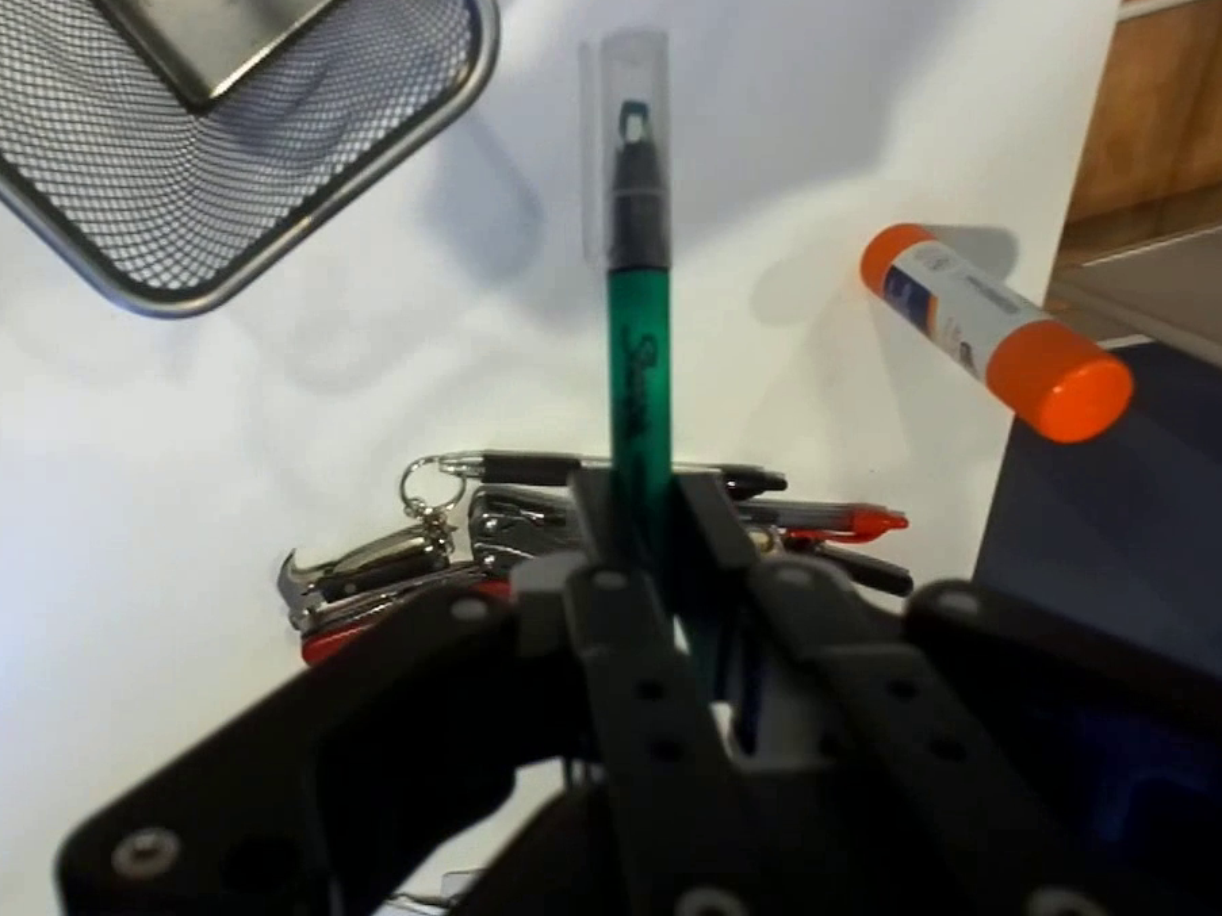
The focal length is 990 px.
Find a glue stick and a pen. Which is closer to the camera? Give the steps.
Glue stick: at (1000, 328), depth ≈ 29.0 cm
Pen: at (642, 361), depth ≈ 15.8 cm
Comparison: 15.8 < 29.0
Closer to the camera: pen
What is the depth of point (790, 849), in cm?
8.5
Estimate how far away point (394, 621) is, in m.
0.120
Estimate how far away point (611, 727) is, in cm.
9.3
